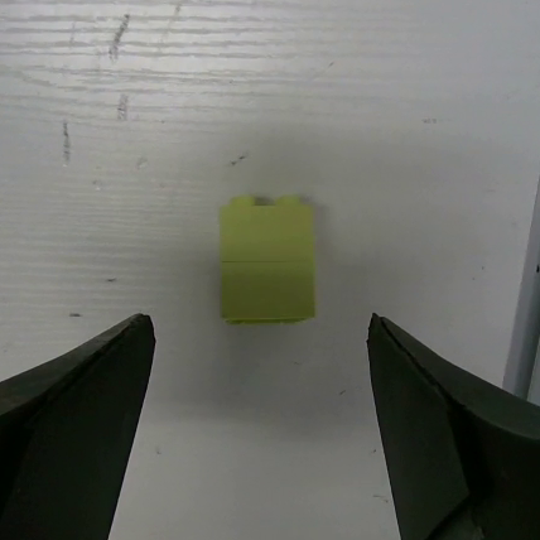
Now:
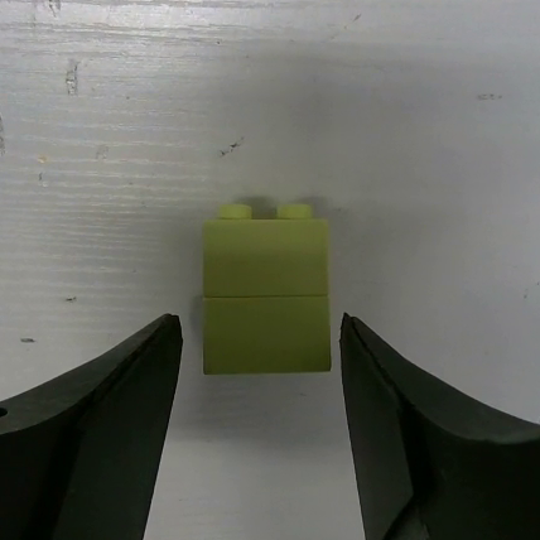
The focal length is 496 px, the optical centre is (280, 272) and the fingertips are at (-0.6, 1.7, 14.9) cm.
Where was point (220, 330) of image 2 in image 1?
[232, 287]
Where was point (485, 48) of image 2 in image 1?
[426, 85]
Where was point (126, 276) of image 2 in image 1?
[156, 261]
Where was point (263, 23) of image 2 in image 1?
[263, 68]
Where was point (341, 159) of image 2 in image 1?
[321, 167]
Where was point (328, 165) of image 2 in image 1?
[311, 172]
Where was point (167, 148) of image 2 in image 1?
[190, 160]
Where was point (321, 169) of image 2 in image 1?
[306, 174]
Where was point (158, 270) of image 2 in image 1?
[180, 255]
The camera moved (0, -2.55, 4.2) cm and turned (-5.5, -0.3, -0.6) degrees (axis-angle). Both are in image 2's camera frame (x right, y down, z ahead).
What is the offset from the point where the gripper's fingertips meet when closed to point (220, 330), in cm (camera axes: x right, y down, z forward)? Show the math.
In image 1: (232, 287)
Lens distortion: small
With the camera's turn undone = (232, 287) rotated by (5.5, 0.3, 0.6) degrees = (235, 239)
Disparity in y = 239 − 330 = -91 px
Pixels from centre = 239 − 272 = -33 px
Depth = (focal length × move down − pixels from centre × move ahead) ÷ disparity = (496 × (-2.55) − (-33) × 4.2) ÷ (-91) = (-1264.8 − (-138.6)) ÷ (-91) = -1126.2 ÷ (-91) = 12.4 cm
Right of the camera = (x − centre x) × depth ÷ focal length = (220 − 280) × 12.4 ÷ 496 = -1.5 cm
Down from the camera = (y − centre y) × depth ÷ focal length = (330 − 272) × 12.4 ÷ 496 = 1.5 cm
Offset = (right, down, depth) − fingertips = (-1.5, 1.5, 12.4) − (-0.6, 1.7, 14.9) = (-0.9, -0.2, -2.5) cm
Would the fingertips close on that exact spot? no
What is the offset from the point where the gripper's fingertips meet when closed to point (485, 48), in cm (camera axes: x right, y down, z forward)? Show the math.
In image 1: (426, 85)
Lens distortion: small
With the camera's turn undone = (426, 85) rotated by (5.5, 0.3, 0.6) degrees = (437, 30)
Disparity in x = 437 − 485 = -48 px
Pixels from centre = 437 − 280 = 157 px
Depth = (focal length × move right − pixels from centre × move ahead) ÷ disparity = (496 × 0 − 157 × 4.2) ÷ (-48) = (0 − 659.4) ÷ (-48) = -659.4 ÷ (-48) = 13.7 cm
Right of the camera = (x − centre x) × depth ÷ focal length = (485 − 280) × 13.7 ÷ 496 = 5.7 cm
Down from the camera = (y − centre y) × depth ÷ focal length = (48 − 272) × 13.7 ÷ 496 = -6.2 cm
Offset = (right, down, depth) − fingertips = (5.7, -6.2, 13.7) − (-0.6, 1.7, 14.9) = (6.3, -7.9, -1.2) cm
Would the fingertips close on that exact spot? no
